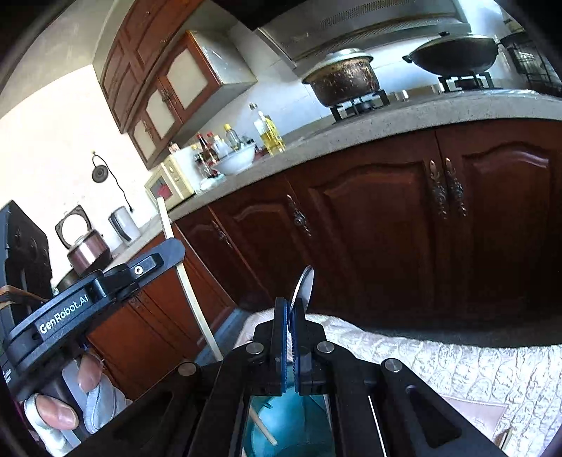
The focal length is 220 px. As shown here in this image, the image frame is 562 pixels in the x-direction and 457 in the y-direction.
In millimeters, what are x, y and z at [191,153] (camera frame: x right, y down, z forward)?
(-535, -560, 1094)

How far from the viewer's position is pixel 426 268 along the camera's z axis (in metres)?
0.512

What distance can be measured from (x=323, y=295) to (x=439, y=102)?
2.424 feet

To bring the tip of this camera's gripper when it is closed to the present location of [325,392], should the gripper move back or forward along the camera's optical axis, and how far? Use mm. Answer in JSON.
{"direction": "back", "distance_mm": 61}

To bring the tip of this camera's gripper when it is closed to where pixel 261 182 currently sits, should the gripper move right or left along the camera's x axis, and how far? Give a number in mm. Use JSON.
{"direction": "left", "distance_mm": 65}

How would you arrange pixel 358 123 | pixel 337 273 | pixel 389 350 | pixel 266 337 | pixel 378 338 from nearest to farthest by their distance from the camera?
1. pixel 266 337
2. pixel 389 350
3. pixel 378 338
4. pixel 358 123
5. pixel 337 273

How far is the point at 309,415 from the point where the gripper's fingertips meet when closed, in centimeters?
13.7

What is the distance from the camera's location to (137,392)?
0.798m

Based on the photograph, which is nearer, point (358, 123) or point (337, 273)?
point (358, 123)

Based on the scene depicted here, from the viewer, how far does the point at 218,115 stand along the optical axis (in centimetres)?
111.4

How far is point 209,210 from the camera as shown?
0.820 meters

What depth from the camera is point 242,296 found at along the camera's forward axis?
119.5 cm

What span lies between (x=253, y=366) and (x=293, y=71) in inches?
42.55

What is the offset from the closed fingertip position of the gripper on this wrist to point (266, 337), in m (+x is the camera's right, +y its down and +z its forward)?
(-0.009, 0.002, -0.039)

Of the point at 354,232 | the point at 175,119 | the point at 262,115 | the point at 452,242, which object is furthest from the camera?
the point at 175,119

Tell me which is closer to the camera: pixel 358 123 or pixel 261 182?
pixel 358 123

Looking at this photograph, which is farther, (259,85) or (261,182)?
(259,85)

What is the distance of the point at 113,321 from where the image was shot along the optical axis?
762 mm

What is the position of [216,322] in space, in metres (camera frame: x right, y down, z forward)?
(-0.408, 0.448, 1.235)

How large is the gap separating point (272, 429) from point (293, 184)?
0.538 metres

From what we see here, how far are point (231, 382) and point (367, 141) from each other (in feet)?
1.547

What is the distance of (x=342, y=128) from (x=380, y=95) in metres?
0.314

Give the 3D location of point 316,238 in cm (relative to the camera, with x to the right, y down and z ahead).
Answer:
(10.0, -3.3, 65.5)

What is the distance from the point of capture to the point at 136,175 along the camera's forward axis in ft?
4.228

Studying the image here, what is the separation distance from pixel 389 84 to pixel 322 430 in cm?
106.1

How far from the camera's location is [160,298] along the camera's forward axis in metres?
0.972

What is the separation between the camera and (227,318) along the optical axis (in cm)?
130.1
